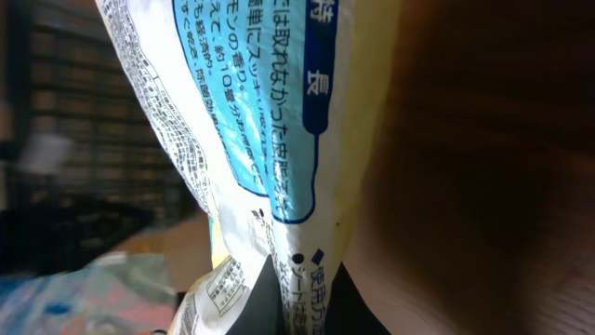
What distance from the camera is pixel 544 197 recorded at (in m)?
0.123

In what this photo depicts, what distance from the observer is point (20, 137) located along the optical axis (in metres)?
0.408

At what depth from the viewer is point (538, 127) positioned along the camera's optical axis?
126mm

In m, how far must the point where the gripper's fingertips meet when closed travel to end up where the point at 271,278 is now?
0.021

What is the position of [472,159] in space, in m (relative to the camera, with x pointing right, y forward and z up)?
(0.088, 0.149, 0.003)

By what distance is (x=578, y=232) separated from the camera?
113mm

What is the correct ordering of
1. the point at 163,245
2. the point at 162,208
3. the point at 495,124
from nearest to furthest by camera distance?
the point at 495,124 → the point at 162,208 → the point at 163,245

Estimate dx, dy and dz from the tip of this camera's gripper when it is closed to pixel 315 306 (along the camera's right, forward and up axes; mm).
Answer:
(5, -27, 3)

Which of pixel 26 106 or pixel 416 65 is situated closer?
pixel 416 65

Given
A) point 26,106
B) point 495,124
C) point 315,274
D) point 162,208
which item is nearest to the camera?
point 315,274

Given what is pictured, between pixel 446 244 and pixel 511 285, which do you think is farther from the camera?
pixel 446 244

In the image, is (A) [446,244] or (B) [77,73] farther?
(B) [77,73]

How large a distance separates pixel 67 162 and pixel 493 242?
1.745ft

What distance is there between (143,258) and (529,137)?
1090mm

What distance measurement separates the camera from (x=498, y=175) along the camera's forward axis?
0.138m

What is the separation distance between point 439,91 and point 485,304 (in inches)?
4.32

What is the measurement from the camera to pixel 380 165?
0.200 metres

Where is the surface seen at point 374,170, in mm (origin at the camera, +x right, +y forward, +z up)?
(54, 205, -3)

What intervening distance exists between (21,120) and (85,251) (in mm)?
277

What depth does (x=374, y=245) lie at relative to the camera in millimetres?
201

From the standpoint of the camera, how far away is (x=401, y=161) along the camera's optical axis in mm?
186

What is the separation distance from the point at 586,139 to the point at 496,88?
0.135ft

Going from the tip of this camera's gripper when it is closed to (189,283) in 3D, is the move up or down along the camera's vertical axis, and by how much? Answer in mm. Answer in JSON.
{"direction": "down", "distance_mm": 208}

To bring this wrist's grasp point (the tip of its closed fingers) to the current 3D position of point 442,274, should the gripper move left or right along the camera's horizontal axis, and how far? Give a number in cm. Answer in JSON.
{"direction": "right", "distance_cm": 7.8}

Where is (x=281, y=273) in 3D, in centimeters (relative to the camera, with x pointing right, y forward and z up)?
(-0.3, 6.8, -2.4)

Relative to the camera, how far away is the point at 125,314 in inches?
37.35

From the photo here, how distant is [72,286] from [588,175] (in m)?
1.160
